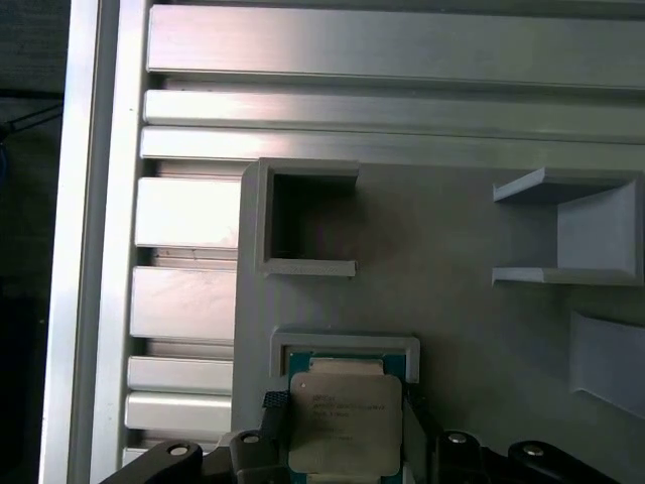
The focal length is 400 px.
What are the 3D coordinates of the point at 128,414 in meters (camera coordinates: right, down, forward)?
(-0.085, 0.074, 0.175)

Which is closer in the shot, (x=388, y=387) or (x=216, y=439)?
(x=388, y=387)

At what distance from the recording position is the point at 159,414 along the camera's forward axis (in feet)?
0.57

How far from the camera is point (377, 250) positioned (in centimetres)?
16.9

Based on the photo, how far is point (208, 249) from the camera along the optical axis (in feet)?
0.58

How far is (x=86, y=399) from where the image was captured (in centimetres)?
17.7

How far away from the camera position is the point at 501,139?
17.7 cm

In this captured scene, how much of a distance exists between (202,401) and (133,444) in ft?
0.12

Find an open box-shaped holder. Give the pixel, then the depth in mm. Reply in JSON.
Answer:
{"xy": [302, 217], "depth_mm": 170}

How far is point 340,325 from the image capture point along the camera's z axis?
167 millimetres

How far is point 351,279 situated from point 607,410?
12.0cm

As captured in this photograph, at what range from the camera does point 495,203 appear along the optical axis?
0.554 feet

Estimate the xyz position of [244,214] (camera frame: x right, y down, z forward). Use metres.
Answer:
(-0.033, -0.014, 0.171)

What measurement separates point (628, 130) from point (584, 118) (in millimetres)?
20

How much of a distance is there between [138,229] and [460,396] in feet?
0.51

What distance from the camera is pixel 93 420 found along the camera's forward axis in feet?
0.58
